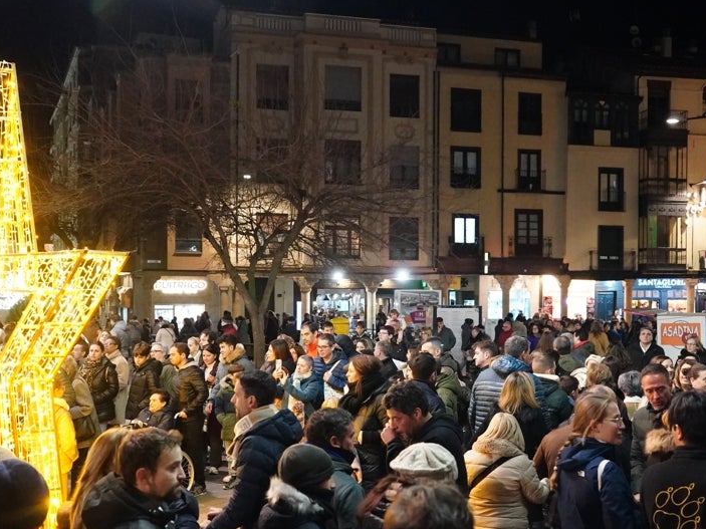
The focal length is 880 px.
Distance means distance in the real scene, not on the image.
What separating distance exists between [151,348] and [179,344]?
1529 millimetres

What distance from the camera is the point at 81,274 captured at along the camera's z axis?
6616 millimetres

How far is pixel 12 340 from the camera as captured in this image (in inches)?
264

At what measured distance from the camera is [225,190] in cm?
2026

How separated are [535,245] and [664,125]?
27.3 feet

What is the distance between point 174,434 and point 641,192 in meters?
40.2

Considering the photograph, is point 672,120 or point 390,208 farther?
point 672,120

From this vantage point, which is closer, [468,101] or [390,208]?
[390,208]

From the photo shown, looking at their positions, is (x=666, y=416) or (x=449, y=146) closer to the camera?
(x=666, y=416)

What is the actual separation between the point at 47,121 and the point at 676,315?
1035 inches

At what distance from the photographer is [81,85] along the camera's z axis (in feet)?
123

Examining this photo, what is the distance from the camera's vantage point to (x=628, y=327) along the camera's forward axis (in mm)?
22278

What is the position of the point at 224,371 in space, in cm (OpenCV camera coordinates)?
(-163, 136, 1120)

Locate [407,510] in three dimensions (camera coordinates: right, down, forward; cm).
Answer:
(15, 66, 233)

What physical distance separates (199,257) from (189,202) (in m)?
16.7

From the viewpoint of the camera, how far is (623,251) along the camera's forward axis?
40.9 m

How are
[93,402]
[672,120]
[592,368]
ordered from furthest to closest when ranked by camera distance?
[672,120], [93,402], [592,368]

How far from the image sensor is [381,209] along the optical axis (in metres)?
21.3

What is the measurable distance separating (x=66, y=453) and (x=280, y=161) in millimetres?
13607

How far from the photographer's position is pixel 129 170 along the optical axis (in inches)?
737

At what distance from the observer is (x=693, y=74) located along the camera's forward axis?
42.1 m

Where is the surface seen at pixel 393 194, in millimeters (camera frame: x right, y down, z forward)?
(1159, -2011, 25549)

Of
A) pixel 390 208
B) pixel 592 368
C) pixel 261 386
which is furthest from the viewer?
pixel 390 208
